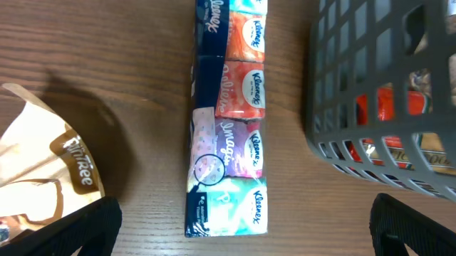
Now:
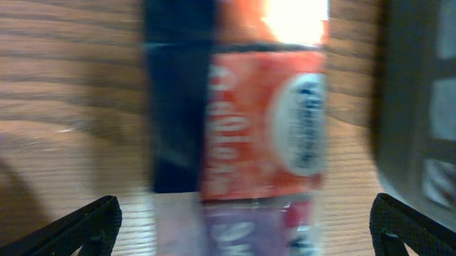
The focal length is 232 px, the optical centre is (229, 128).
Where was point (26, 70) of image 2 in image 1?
[131, 70]
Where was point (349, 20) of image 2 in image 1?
[288, 60]
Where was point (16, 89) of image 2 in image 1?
[126, 79]
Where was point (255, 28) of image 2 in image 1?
[238, 54]
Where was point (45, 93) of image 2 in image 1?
[138, 82]
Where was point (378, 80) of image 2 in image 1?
[304, 90]
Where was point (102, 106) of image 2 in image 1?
[164, 90]
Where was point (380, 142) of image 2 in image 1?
[305, 120]
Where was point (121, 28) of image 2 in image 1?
[177, 55]
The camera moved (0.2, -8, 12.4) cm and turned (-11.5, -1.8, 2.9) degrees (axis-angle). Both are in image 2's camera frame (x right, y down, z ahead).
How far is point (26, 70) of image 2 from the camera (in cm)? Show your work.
In image 1: (131, 70)
Lens distortion: small
Without the rotation = (131, 70) rotated by (11.5, 1.8, -2.9) degrees = (129, 24)
Parallax in x = 129 − 26 = 103 px
Pixels from centre = 129 − 229 = -100 px
Depth = (focal length × move right − pixels from centre × move ahead) / parallax = (232 × 0.2 − (-100) × 12.4) / 103 = (46.4 − (-1240)) / 103 = 1286.4 / 103 = 12.5 cm
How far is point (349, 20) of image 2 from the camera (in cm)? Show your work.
In image 1: (288, 60)
Lens distortion: small
Without the rotation = (288, 60) rotated by (11.5, 1.8, -2.9) degrees = (296, 1)
Parallax in x = 296 − 349 = -53 px
Pixels from centre = 296 − 229 = 67 px
Depth = (focal length × move right − pixels from centre × move ahead) / parallax = (232 × 0.2 − 67 × 12.4) / (-53) = (46.4 − 830.8) / (-53) = -784.4 / (-53) = 14.8 cm
